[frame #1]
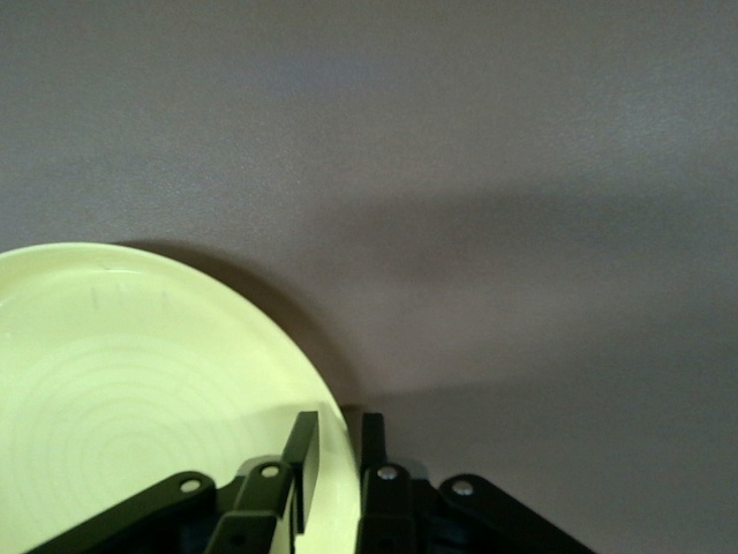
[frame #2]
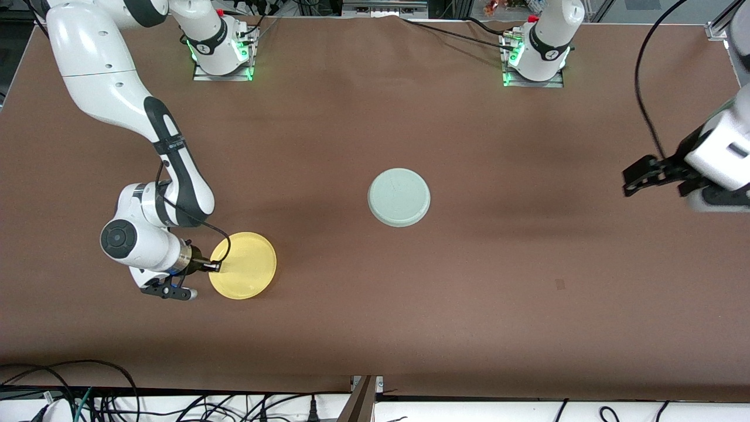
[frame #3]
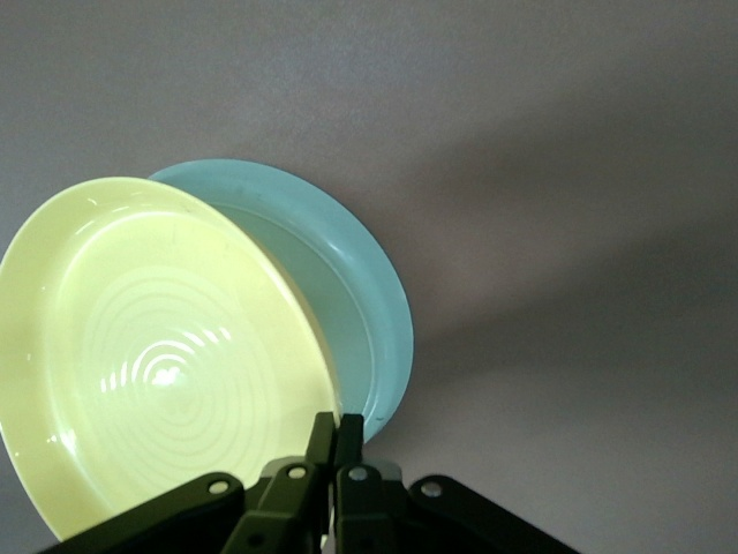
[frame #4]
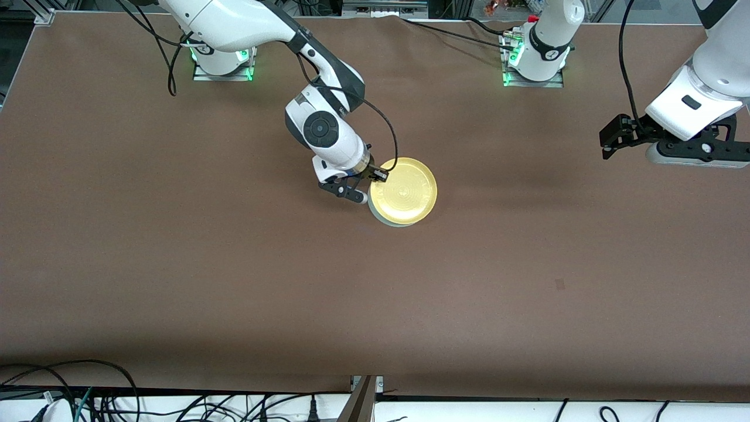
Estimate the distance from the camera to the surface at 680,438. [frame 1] ~6.3 inches
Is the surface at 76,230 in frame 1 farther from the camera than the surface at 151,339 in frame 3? no
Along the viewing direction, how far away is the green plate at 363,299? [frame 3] ~8.3 inches
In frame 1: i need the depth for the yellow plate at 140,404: ~6.1 inches
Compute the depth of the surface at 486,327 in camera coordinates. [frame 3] ~8.3 inches
